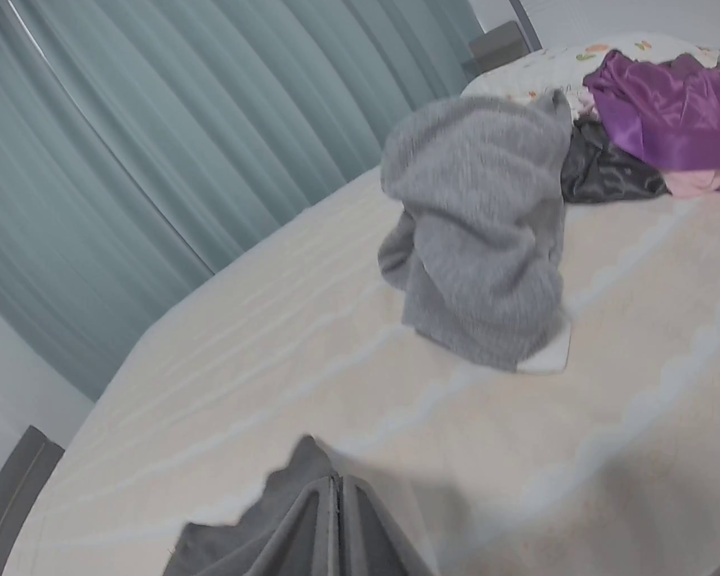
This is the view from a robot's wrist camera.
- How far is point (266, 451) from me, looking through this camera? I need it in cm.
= 18.9
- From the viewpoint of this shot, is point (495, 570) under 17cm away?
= yes
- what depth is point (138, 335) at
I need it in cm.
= 143.4
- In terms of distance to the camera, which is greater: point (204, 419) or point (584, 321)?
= point (204, 419)
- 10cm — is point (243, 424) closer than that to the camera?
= no
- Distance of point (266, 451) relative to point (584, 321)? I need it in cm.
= 23.1
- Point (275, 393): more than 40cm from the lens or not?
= no
